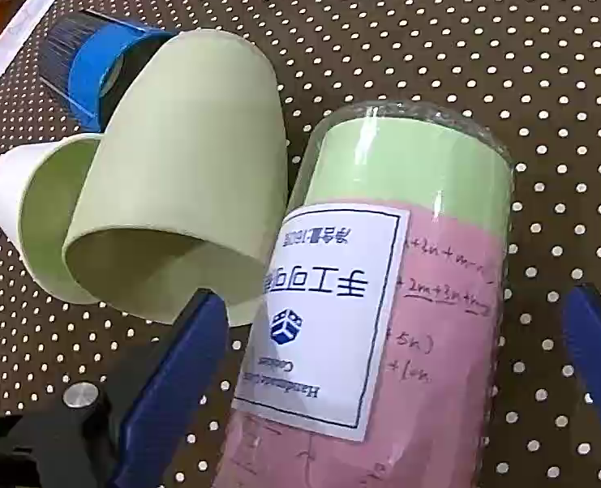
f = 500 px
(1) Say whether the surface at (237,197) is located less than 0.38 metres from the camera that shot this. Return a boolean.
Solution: True
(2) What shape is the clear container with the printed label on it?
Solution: Roughly a cylinder
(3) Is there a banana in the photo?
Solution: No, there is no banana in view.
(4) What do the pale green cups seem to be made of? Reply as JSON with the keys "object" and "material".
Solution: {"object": "pale green cups", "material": "plastic"}
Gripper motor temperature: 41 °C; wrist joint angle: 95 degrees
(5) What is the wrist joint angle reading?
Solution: 95 degrees
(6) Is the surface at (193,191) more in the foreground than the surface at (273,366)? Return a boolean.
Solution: False
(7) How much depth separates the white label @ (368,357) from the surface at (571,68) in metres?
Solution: Approx. 0.076 metres
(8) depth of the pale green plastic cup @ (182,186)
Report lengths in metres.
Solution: Approx. 0.148 metres
